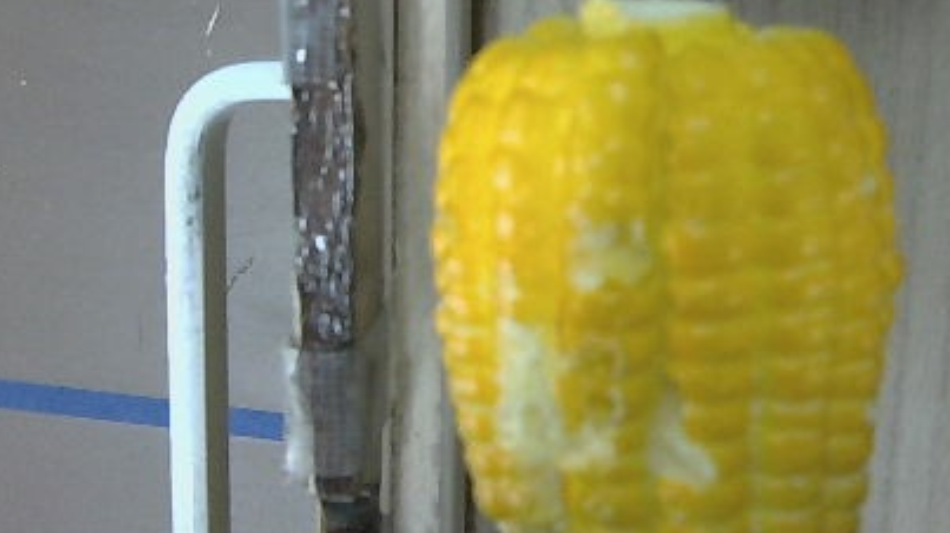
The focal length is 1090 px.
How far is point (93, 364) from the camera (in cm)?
36.7
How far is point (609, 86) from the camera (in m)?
0.107
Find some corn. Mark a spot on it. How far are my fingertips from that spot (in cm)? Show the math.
Where the fingertips would meet: pixel (645, 502), depth ≈ 16.0 cm
Corn: pixel (665, 260), depth ≈ 10.4 cm
Ahead = object depth - fingertip depth = 10.4 - 16.0 = -5.6 cm
Right of the fingertips ≈ -0.2 cm
Down from the fingertips ≈ -4.3 cm
Distance = √(ahead² + right² + down²) = √((-5.6)² + (-0.2)² + (-4.3)²) = 7.1 cm
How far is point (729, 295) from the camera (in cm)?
10.4
